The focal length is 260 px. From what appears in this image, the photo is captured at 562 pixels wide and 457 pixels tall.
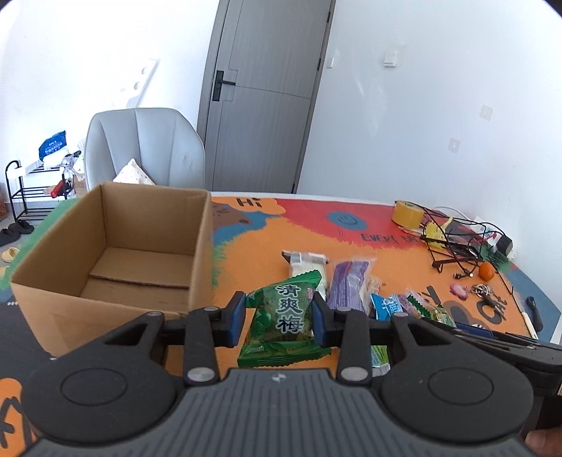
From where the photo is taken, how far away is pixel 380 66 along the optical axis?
1.140 meters

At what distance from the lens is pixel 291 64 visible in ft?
5.472

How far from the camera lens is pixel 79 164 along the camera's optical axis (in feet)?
4.114

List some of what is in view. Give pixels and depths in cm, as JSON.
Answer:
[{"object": "blue packet", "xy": [388, 306], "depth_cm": 28.7}, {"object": "grey chair", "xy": [144, 148], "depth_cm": 82.7}, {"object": "purple bread packet", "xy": [349, 288], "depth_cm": 27.9}, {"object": "yellow tape roll", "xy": [407, 212], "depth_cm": 59.3}, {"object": "orange fruit", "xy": [486, 270], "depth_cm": 43.6}, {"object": "white wafer packet", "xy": [303, 262], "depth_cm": 34.9}]

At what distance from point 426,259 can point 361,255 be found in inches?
6.31

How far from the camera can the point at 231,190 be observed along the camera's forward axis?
6.806 ft

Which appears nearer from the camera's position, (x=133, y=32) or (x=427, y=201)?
(x=427, y=201)

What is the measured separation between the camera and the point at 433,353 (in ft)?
0.203

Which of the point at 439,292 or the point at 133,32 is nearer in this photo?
the point at 439,292

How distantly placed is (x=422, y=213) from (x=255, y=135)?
1586mm

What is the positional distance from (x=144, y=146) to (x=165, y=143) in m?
0.082

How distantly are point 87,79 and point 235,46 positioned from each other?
111.0cm

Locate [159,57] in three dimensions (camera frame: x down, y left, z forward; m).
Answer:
(-1.233, 0.818, 1.362)

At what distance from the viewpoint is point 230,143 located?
187.4 centimetres

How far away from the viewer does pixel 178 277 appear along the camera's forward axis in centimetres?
30.2

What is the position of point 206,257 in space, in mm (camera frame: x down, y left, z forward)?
(20, 66, 234)

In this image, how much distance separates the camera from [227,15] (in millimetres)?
1335

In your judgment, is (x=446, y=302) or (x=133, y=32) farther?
(x=133, y=32)
